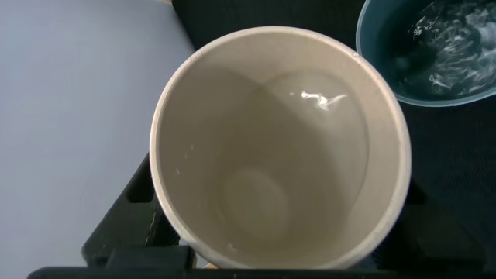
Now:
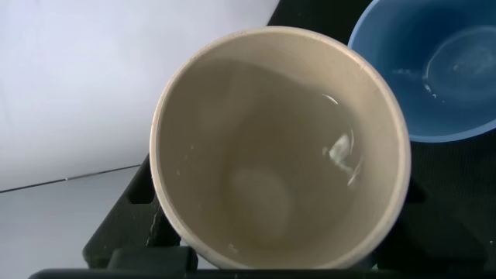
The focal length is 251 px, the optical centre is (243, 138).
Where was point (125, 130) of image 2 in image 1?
out of view
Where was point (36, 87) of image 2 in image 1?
out of view
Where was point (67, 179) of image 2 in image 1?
out of view
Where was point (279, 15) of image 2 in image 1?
out of view
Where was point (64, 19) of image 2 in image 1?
out of view
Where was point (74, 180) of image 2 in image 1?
out of view
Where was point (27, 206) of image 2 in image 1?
out of view
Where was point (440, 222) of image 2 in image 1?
on the gripper
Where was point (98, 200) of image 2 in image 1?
out of view
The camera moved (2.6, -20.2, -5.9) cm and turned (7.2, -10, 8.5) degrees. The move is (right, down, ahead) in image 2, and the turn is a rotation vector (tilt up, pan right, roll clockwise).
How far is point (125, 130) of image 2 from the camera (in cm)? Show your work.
Match in image 1: out of view, so can't triangulate
Estimated depth ≈ 38.1 cm
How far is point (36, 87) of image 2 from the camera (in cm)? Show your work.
Match in image 1: out of view, so can't triangulate
Estimated depth ≈ 27.6 cm
